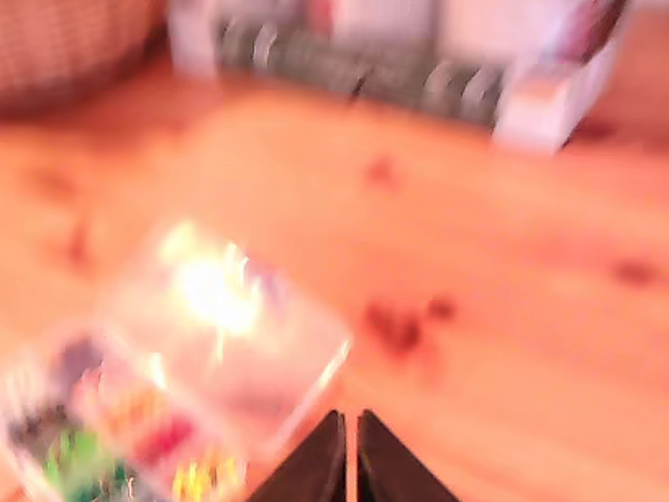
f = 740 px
(1) does the camera sit more than 300 mm from point (123, 296)
Solution: Yep
(2) Find the depth of point (338, 489).
Solution: 106 mm, roughly.
(3) which is nearer, point (130, 381) or point (274, 237)
Solution: Pretty sure it's point (130, 381).
(4) Determine the distance from point (312, 358) to point (123, 296).
Solution: Estimated: 120 mm.
(5) Depth reading at point (564, 337)?
Solution: It's roughly 376 mm from the lens.
(6) Give the 3D distance separating point (453, 406) and point (564, 337).
Solution: My estimate is 74 mm.
